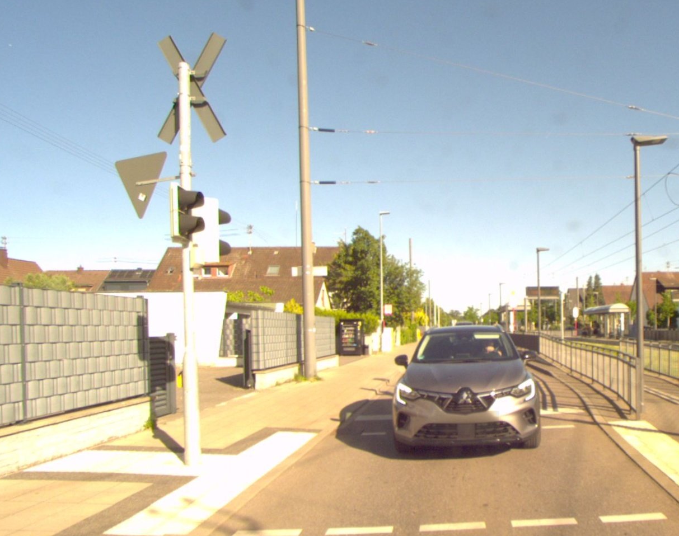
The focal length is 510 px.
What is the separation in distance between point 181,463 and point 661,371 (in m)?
12.8

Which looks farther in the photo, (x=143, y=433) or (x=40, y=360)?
(x=143, y=433)

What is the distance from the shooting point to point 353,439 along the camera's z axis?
7.83 m

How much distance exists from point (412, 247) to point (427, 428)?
4882 cm

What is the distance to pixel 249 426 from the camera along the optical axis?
8.99 metres

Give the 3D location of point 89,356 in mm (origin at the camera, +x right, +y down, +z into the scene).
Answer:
(-2977, 1157, 7237)

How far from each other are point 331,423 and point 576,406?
4.77 m

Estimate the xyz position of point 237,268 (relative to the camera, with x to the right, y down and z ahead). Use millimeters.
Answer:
(-9625, 344, 57227)

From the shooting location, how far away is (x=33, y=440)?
20.3ft

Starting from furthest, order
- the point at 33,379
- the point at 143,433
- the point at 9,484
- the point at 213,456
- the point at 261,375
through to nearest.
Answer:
1. the point at 261,375
2. the point at 143,433
3. the point at 213,456
4. the point at 33,379
5. the point at 9,484

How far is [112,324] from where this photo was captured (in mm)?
7734

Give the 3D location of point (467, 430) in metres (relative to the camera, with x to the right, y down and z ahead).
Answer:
(1.41, 1.78, 5.28)

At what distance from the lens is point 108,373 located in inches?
297

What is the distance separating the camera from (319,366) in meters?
17.5

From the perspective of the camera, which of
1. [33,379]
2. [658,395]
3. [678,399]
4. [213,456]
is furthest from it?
[658,395]

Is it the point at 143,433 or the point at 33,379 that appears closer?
the point at 33,379

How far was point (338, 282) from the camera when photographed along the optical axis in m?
44.8

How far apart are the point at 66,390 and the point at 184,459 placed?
185cm

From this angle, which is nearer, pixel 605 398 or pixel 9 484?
pixel 9 484

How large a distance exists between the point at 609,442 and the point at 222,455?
521 cm

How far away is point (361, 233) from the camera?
43.6m

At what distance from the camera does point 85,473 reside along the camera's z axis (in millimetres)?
6341

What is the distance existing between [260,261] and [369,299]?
1878cm
